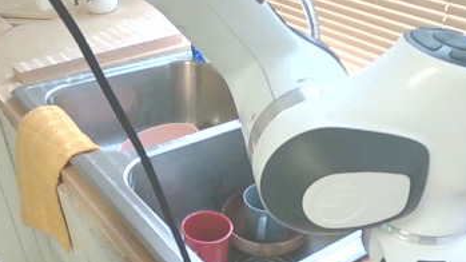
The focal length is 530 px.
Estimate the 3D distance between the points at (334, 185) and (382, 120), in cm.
5.0
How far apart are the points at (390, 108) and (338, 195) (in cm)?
6.2
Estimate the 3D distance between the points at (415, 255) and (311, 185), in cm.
11.6
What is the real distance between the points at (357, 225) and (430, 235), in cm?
7.1
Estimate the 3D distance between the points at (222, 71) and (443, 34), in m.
0.16
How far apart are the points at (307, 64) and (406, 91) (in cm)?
9.0
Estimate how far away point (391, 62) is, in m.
0.33
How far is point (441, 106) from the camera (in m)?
0.32
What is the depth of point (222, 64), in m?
0.41
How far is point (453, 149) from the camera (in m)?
0.34
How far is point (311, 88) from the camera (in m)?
0.35
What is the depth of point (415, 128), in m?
0.33
